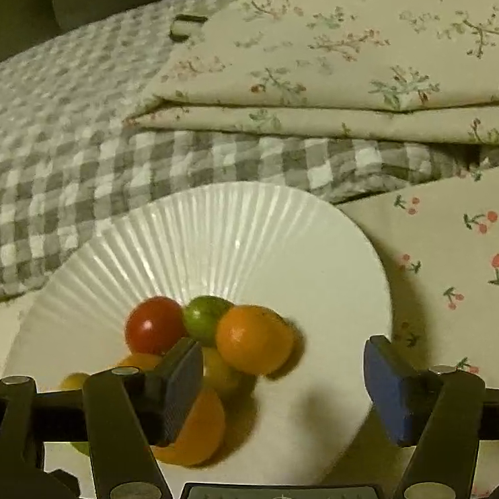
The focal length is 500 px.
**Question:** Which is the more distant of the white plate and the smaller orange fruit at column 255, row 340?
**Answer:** white plate

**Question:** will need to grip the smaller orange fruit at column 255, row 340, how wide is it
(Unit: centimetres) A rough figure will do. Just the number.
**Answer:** 3

